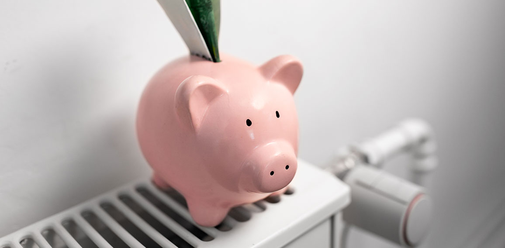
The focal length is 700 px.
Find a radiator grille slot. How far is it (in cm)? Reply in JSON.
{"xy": [174, 215], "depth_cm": 56.6}
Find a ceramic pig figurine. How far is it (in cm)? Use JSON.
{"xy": [222, 131], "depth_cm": 44.3}
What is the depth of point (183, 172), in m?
0.465
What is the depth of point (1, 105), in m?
0.498
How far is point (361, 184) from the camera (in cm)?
66.8
